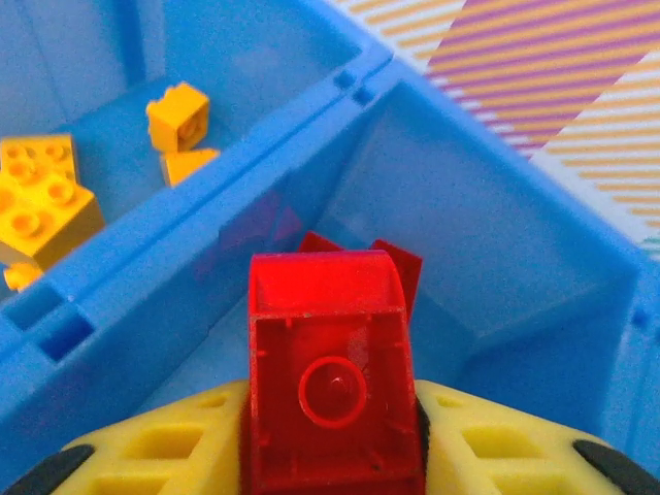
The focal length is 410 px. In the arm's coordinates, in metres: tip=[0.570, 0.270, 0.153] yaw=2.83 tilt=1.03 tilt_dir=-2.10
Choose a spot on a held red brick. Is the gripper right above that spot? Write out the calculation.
Held red brick: at (330, 341)
Going straight down, the gripper lands at: (331, 401)
Offset right in the picture ≈ -0.006 m
Offset up in the picture ≈ 0.009 m
Picture right, in the arm's axes = (cos(yaw), sin(yaw)) = (cos(2.83), sin(2.83)) = (-0.952, 0.307)
Picture up, in the arm's axes = (-sin(yaw), cos(yaw)) = (-0.307, -0.952)
Move = offset right × picture right + offset up × picture up = -0.006 × (-0.952, 0.307) + 0.009 × (-0.307, -0.952) = (0.003, -0.010) m
Target = tip + move = (0.570, 0.270) + (0.003, -0.010) = (0.573, 0.260) m
Length of the move = √(0.003² + (-0.010)²) = 0.010 m
Lined up (within 0.02 m)? 0.010 < 0.02, so yes
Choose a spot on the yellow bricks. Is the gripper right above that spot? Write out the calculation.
Yellow bricks: at (41, 211)
Going straight down, the gripper lands at: (331, 401)
Offset right in the picture ≈ -0.093 m
Offset up in the picture ≈ 0.069 m
Picture right, in the arm's axes = (cos(yaw), sin(yaw)) = (cos(2.83), sin(2.83)) = (-0.952, 0.307)
Picture up, in the arm's axes = (-sin(yaw), cos(yaw)) = (-0.307, -0.952)
Move = offset right × picture right + offset up × picture up = -0.093 × (-0.952, 0.307) + 0.069 × (-0.307, -0.952) = (0.067, -0.094) m
Target = tip + move = (0.570, 0.270) + (0.067, -0.094) = (0.637, 0.176) m
Length of the move = √(0.067² + (-0.094)²) = 0.115 m
Lined up (within 0.02 m)? 0.115 ≥ 0.02, so no
